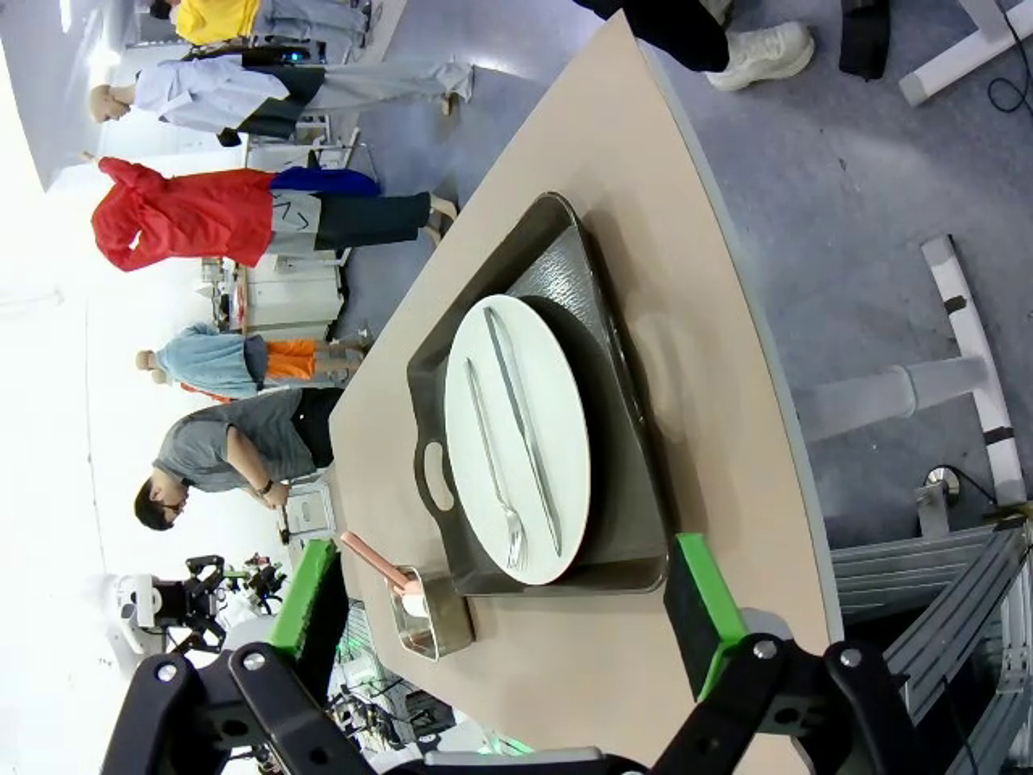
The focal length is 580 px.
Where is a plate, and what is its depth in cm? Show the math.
Pixel: (517, 438)
Endpoints: (494, 296), (542, 583)
Size in pixels = sqrt((542 - 494)**2 + (583 - 296)**2) = 291 px
True size ~ 25.4 cm
Distance = focal length * true size / size in pixels = 580 * 25.4 / 291 = 50.6 cm
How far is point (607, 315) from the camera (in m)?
0.38
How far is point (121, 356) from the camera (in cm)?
363.2
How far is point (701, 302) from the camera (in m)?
0.34
